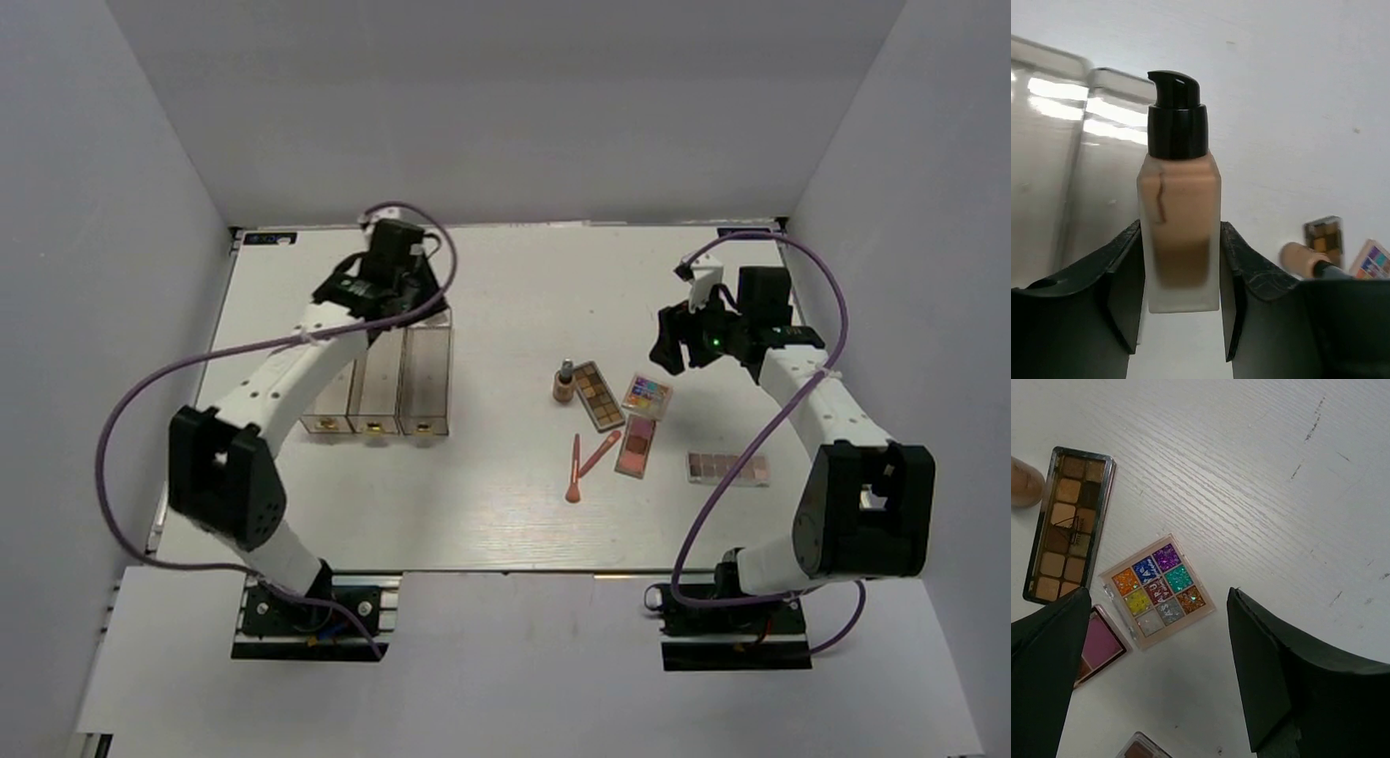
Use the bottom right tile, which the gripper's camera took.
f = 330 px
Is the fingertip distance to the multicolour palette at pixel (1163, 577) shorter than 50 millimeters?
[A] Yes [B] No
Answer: B
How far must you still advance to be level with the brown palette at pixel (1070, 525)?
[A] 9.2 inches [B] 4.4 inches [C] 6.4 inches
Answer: B
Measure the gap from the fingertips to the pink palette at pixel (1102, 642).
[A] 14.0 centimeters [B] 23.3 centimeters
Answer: A
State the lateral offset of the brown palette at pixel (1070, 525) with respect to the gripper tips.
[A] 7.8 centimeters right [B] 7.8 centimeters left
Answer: B
